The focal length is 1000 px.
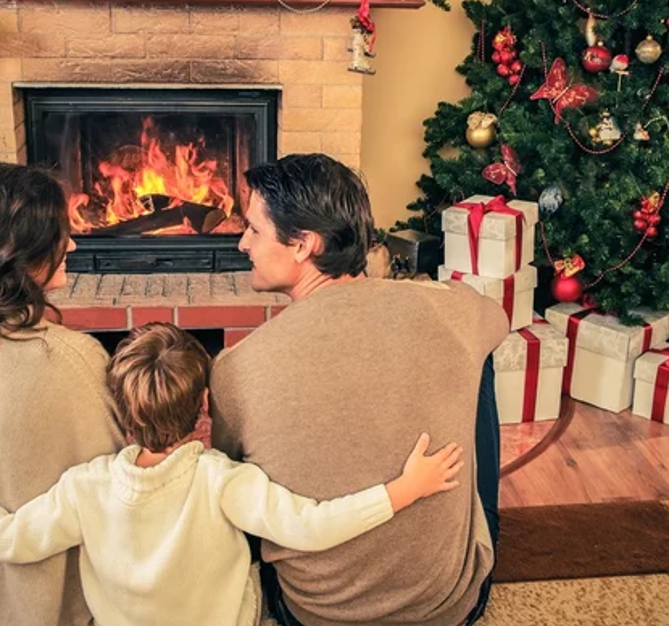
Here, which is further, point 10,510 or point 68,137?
point 68,137

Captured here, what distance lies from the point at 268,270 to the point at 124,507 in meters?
0.47

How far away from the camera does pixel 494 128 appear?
3.44 m

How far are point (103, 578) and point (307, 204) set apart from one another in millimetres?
728

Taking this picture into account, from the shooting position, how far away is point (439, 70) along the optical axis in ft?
12.2

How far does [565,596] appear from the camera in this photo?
2.26 metres

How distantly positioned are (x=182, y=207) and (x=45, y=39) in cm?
72

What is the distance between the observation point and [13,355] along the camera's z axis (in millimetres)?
1616

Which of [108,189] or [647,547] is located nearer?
[647,547]

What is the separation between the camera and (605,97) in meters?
3.12

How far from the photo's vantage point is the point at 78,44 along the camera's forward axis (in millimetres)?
3128

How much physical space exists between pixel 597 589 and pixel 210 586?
3.19ft

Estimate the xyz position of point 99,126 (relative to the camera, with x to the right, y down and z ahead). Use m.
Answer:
(-0.79, -0.63, 3.34)

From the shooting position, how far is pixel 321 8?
3172 millimetres

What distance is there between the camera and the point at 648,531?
8.33 feet

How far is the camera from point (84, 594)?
180cm

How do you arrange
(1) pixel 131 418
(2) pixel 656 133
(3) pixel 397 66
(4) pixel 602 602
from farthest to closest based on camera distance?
1. (3) pixel 397 66
2. (2) pixel 656 133
3. (4) pixel 602 602
4. (1) pixel 131 418

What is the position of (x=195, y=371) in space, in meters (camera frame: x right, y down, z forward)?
(-0.23, 0.10, 1.66)

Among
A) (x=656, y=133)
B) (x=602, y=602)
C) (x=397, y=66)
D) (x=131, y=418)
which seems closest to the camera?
(x=131, y=418)

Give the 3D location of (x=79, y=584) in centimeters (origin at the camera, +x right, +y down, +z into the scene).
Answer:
(-46, 48, 181)

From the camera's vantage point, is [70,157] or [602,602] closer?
[602,602]

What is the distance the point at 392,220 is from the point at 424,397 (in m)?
2.30

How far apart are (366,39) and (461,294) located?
157 centimetres
